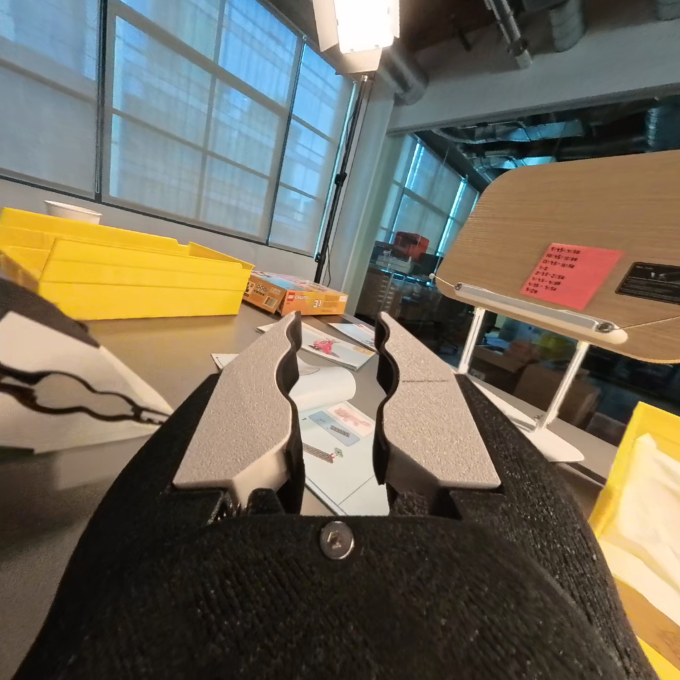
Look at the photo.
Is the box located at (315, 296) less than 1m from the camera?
yep
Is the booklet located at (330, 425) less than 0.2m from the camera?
nope
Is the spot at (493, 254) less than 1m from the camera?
yep
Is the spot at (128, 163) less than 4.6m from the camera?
yep
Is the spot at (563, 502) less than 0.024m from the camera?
nope
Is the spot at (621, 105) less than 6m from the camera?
yep
